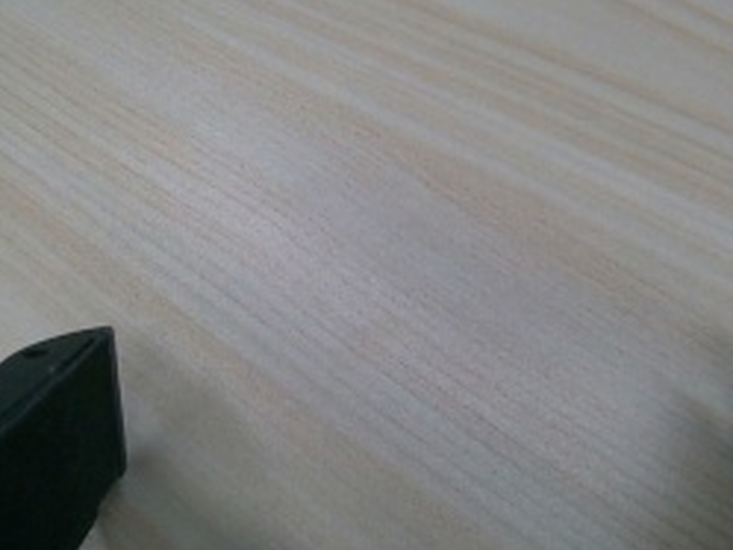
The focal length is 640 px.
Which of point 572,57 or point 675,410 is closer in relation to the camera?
point 675,410

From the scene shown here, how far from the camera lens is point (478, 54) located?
0.139m

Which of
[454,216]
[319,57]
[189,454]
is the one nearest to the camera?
[189,454]

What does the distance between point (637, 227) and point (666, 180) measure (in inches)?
0.52

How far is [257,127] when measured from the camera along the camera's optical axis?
0.423 ft

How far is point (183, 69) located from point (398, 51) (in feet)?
0.150

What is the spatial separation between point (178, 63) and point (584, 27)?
0.292 feet

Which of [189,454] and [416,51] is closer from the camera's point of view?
[189,454]

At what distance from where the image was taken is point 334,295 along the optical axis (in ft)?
0.362

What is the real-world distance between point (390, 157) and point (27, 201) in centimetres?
6.9

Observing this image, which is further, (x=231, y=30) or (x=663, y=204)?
(x=231, y=30)

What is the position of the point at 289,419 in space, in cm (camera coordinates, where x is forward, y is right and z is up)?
(10.0, -1.2, -2.3)

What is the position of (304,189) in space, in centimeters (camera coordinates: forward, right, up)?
(12.1, -1.2, 1.6)

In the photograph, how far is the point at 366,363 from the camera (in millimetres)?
104

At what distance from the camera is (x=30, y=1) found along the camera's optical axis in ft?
0.485

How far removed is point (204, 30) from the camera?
0.468 ft

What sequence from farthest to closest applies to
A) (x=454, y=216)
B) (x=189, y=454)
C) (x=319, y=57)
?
(x=319, y=57)
(x=454, y=216)
(x=189, y=454)

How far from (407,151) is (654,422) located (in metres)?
0.066

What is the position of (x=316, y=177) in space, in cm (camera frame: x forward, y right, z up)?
(12.3, -0.9, 1.8)

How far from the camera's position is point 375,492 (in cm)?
9.4

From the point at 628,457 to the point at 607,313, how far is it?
25 mm

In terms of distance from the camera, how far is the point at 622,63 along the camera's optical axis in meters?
0.138

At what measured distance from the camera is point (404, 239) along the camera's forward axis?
116 millimetres
